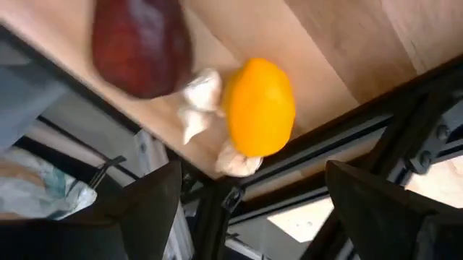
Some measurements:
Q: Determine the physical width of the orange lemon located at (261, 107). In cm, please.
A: Approximately 5.1 centimeters.
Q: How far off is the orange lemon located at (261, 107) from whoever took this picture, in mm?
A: Approximately 164 millimeters.
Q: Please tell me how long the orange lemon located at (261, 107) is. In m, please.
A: Approximately 0.075 meters.
